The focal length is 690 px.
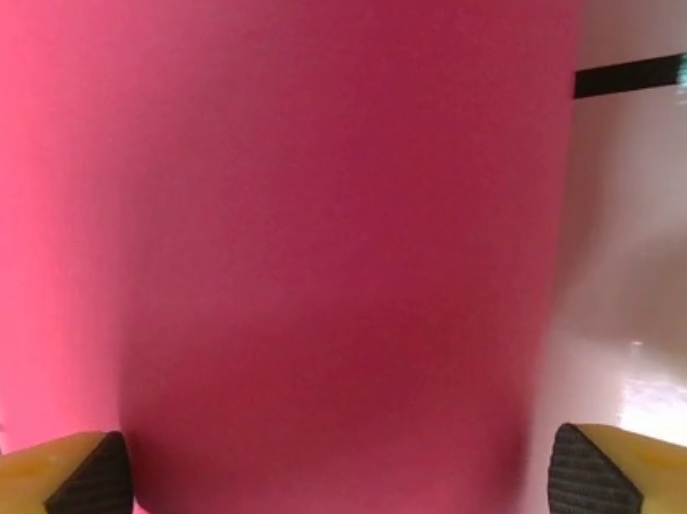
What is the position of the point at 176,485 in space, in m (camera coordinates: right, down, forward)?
(-0.024, 0.033, 0.102)

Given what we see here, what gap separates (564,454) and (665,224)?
0.118 feet

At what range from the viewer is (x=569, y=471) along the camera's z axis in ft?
0.29

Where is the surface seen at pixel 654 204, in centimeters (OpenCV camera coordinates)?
(4.5, -0.8, 9.9)

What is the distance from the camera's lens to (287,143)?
8.7 centimetres

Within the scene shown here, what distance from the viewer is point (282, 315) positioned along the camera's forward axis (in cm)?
9.3

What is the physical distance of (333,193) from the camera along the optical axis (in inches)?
3.43

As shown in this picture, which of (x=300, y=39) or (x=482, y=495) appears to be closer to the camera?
(x=300, y=39)

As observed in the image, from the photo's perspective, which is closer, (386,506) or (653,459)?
(653,459)

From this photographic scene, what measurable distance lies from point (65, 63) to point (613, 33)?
0.08m

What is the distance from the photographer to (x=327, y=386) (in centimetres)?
9.4

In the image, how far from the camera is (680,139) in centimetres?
9.4

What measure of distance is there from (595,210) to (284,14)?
0.182 feet

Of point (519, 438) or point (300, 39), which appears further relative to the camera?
point (519, 438)

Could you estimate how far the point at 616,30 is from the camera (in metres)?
0.09

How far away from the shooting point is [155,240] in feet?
0.32

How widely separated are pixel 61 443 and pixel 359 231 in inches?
1.79

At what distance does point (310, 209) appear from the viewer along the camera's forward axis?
0.09 meters

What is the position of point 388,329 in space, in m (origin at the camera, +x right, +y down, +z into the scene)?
(0.006, 0.009, 0.091)
